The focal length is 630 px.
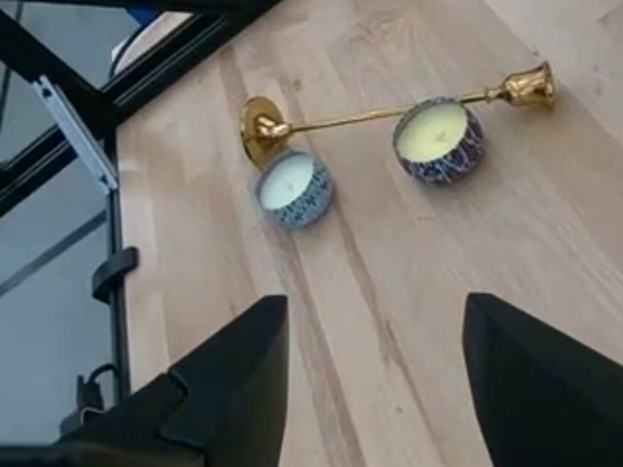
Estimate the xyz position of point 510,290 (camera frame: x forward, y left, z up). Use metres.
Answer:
(0.388, -0.124, -0.035)

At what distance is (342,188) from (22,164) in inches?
20.29

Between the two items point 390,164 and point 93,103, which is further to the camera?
point 93,103

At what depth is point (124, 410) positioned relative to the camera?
0.217ft

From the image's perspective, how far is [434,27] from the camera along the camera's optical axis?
1.781 feet

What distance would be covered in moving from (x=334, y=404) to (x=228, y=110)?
0.357m

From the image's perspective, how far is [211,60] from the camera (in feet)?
2.393

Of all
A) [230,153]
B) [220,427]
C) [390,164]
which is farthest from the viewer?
[230,153]

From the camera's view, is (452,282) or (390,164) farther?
(390,164)

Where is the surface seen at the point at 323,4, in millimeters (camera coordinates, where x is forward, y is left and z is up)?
(659, -13, 245)

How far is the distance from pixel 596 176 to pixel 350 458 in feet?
0.773

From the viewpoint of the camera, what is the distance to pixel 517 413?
0.084m

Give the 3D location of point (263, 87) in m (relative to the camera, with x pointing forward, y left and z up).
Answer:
(0.641, 0.050, 0.151)

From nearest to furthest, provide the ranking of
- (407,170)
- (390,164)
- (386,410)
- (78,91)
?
(386,410), (407,170), (390,164), (78,91)

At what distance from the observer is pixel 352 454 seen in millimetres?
393

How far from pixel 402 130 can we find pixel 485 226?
0.096 meters

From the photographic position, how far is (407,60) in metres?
0.541

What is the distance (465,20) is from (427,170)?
0.567ft

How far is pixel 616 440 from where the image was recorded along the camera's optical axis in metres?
0.061

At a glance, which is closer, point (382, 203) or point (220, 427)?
point (220, 427)

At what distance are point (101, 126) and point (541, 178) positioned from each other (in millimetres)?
544

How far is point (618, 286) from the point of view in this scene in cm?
35.3

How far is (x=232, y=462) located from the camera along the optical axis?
0.221 ft
